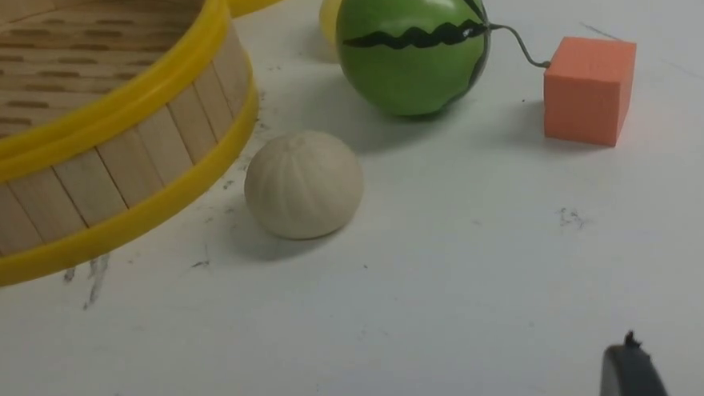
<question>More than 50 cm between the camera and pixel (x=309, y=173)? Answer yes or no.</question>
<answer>No.</answer>
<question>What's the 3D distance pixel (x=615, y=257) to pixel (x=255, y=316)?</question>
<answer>I get 14.7 cm.</answer>
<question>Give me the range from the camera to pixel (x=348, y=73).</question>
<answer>I'd say 35.7 cm.</answer>
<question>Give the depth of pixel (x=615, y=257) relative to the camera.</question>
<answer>Looks like 27.9 cm.</answer>
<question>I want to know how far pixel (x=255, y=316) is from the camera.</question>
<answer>Roughly 30.0 cm.</answer>
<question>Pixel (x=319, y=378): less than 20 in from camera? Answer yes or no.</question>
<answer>Yes.</answer>
